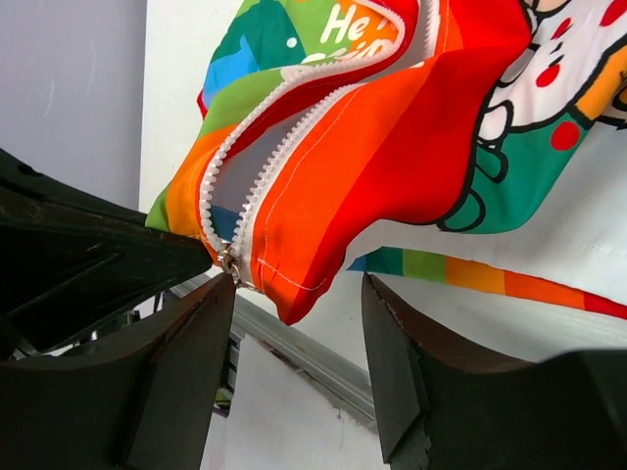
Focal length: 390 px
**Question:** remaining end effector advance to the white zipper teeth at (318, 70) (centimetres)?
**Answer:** In the pointing direction, the distance still to close between the jaws and the white zipper teeth at (318, 70) is 8.4 cm.

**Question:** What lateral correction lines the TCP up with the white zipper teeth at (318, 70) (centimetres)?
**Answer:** Relative to the jaws, the side-to-side position of the white zipper teeth at (318, 70) is 0.8 cm right.

